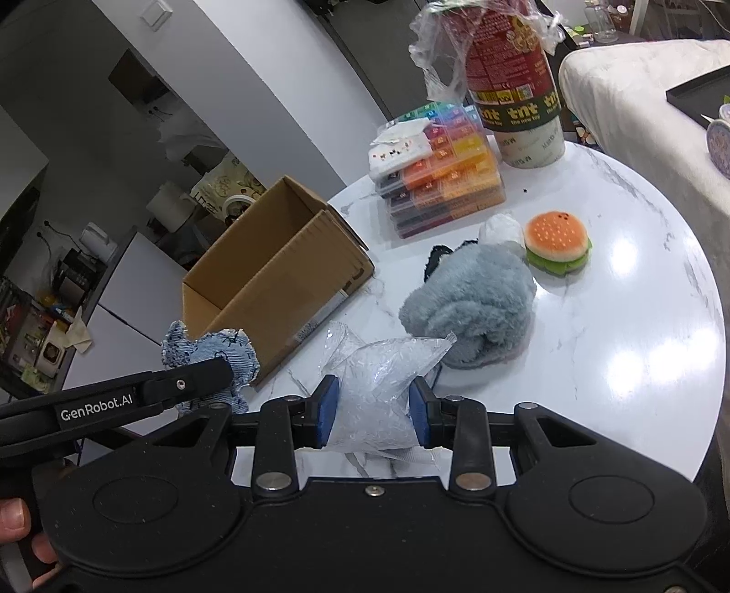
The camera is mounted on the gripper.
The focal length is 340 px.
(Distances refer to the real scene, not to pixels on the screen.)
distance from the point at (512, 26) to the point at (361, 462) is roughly 15.9 in
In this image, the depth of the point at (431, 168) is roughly 13.0 in.
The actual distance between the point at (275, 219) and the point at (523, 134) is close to 12.7 in.
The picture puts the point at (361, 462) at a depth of 10.0 in.
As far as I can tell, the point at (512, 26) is 8.4 in from the camera.
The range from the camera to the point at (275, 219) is 17.1 in.
